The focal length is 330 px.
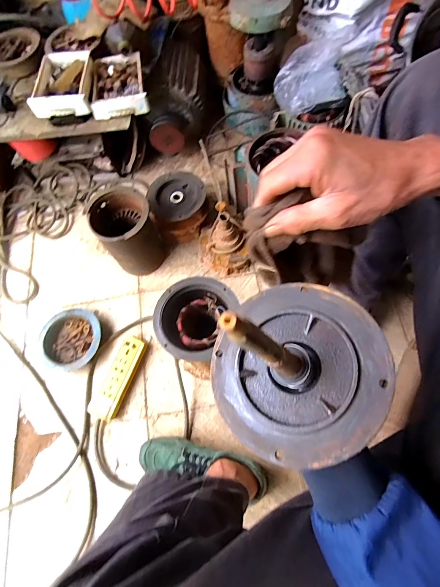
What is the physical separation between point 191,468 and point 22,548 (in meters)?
0.40

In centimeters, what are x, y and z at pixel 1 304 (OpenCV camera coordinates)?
(-58.3, 2.9, 87.7)

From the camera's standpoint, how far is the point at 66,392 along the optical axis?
77.3 centimetres

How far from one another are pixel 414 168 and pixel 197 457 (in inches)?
22.40

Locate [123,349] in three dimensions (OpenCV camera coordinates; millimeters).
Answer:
(-227, 132, 772)

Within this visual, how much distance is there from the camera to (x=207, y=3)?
2.880 ft

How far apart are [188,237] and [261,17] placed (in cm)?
52.0

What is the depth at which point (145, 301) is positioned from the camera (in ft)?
2.74

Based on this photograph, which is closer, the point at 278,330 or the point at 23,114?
the point at 278,330

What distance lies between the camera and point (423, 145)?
0.24m

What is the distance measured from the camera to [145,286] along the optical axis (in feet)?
2.79

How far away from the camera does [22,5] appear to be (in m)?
1.17

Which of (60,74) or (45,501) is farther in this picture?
(60,74)

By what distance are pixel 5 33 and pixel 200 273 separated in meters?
0.86

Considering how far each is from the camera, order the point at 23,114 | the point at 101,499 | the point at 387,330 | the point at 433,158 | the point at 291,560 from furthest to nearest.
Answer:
1. the point at 23,114
2. the point at 387,330
3. the point at 101,499
4. the point at 291,560
5. the point at 433,158

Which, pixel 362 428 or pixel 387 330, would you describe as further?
pixel 387 330

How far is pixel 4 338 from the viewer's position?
836 mm

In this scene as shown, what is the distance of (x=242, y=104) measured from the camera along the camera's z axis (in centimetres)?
93.4

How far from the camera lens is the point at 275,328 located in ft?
0.95

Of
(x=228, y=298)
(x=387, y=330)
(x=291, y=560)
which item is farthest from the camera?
(x=387, y=330)

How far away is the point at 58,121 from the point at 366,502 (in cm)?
92.0

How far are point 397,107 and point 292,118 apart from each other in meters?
0.48

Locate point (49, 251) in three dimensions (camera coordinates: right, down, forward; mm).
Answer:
(-486, -120, 939)
